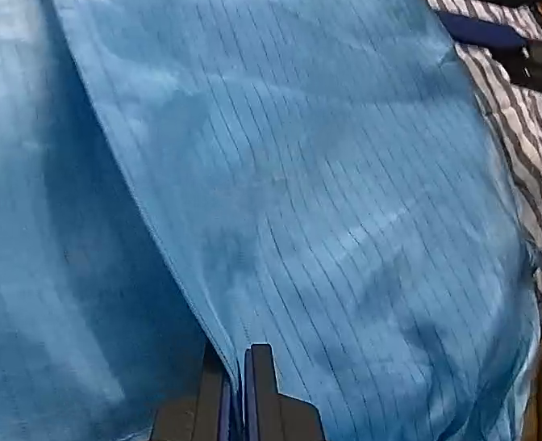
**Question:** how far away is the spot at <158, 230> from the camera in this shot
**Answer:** 133 mm

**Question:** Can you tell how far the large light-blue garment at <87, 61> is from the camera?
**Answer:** 141 mm

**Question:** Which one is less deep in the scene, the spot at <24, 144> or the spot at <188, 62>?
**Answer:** the spot at <24, 144>

